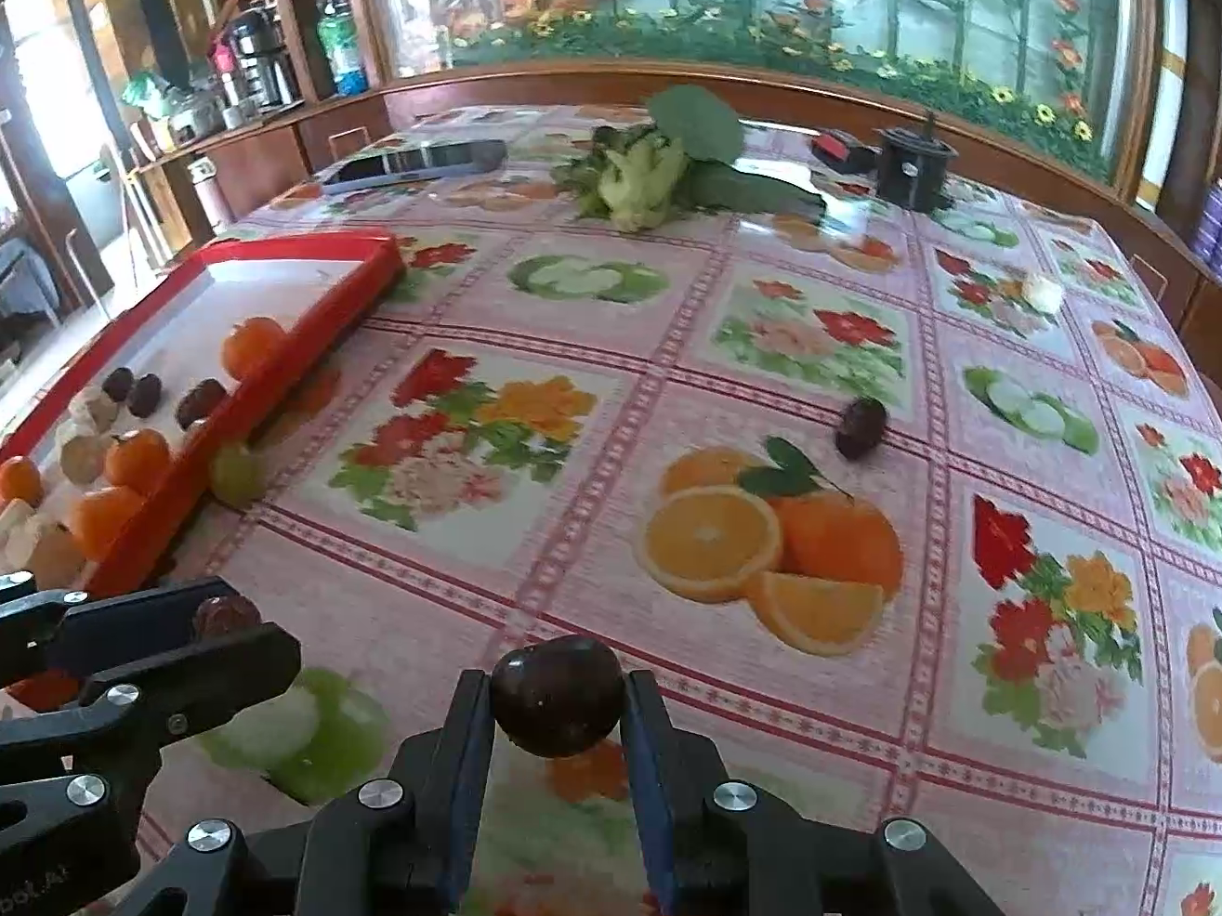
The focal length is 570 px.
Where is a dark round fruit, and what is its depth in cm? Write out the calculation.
Location: (556, 697)
Edge pixels: (544, 641), (573, 755)
Span in the image = sqrt((573 - 544)^2 + (755 - 641)^2) = 118 px
Real span ≈ 2.5 cm
Distance from the camera = focal length * real span / span in the image = 570 * 2.5 / 118 = 12.1 cm
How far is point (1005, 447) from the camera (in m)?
0.186
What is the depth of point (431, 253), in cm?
32.0
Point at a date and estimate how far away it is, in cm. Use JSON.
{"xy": [227, 616], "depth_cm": 13.0}
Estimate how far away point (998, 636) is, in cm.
14.3
